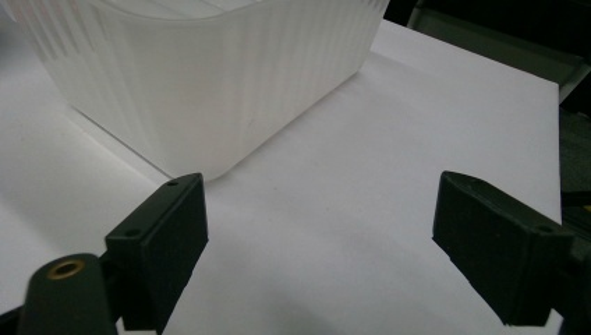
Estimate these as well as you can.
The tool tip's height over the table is 5.9 cm.
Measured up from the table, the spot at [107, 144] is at 0.0 cm.
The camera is 14.2 cm above the table.
